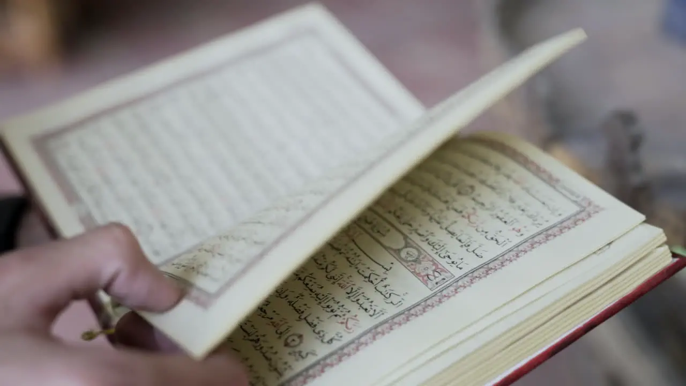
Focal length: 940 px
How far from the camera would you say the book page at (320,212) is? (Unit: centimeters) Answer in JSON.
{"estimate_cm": 30.6}

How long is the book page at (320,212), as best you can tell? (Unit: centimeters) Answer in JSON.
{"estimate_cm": 17.0}

